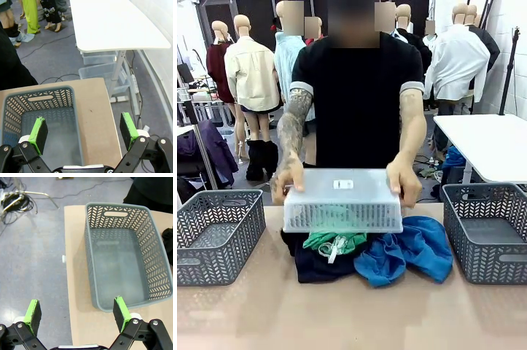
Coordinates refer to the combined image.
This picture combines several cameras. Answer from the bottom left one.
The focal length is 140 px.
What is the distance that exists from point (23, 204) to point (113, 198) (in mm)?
1246

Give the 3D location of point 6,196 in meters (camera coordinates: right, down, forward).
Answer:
(-1.168, -0.975, 1.553)

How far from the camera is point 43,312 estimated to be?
1144 mm

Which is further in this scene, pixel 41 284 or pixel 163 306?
pixel 41 284

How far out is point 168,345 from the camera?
65 millimetres

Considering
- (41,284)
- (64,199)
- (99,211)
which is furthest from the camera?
(64,199)

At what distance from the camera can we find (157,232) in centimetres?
37.1

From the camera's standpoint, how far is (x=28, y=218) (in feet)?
4.874

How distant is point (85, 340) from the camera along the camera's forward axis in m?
0.360

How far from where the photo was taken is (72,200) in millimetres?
1644

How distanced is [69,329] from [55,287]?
42.2 centimetres

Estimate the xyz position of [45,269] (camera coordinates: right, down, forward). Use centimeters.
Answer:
(-40.8, 5.5, 128.8)

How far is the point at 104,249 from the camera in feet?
1.523

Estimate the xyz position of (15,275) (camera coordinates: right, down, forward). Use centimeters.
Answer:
(-72.1, 12.2, 123.4)

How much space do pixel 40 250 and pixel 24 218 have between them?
1.713 ft

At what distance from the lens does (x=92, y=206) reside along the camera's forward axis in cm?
38.7

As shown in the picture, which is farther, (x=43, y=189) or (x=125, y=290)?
(x=43, y=189)

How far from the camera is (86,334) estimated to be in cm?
36.7

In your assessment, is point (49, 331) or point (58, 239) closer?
point (49, 331)

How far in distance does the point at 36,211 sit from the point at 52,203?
0.779 ft

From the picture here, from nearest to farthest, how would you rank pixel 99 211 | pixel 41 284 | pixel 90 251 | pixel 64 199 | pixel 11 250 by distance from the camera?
pixel 90 251 → pixel 99 211 → pixel 41 284 → pixel 11 250 → pixel 64 199

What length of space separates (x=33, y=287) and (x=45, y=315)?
285 millimetres

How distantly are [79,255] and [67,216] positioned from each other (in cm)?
17.4
